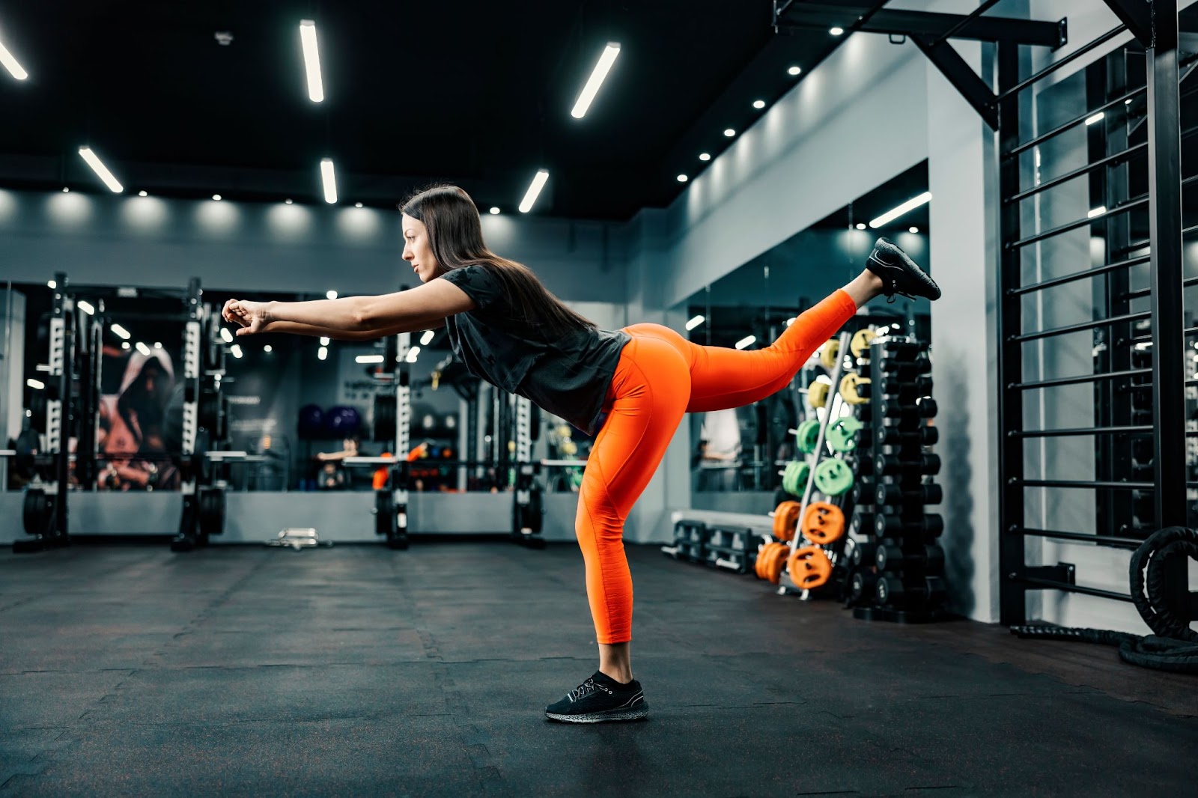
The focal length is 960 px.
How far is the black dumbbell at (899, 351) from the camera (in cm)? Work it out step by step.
Endpoints: (871, 346), (919, 353)
Actual size ≈ 21.7 cm
Size in pixels = √((919 − 871)² + (353 − 346)²) = 49 px
Depth = focal length × actual size / size in pixels = 960 × 21.7 / 49 = 425.1 cm
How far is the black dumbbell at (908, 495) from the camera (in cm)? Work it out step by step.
Endpoints: (875, 494), (942, 493)
Actual size ≈ 29.6 cm
Size in pixels = √((942 − 875)² + (494 − 493)²) = 67 px
Depth = focal length × actual size / size in pixels = 960 × 29.6 / 67 = 424.1 cm
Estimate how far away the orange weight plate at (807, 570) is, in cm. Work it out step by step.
Endpoints: (787, 567), (832, 567)
Actual size ≈ 22.7 cm
Size in pixels = 832 − 787 = 45 px
Depth = focal length × actual size / size in pixels = 960 × 22.7 / 45 = 484.3 cm
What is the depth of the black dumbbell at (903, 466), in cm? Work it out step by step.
Endpoints: (873, 465), (941, 464)
Actual size ≈ 29.8 cm
Size in pixels = √((941 − 873)² + (465 − 464)²) = 68 px
Depth = focal length × actual size / size in pixels = 960 × 29.8 / 68 = 420.7 cm
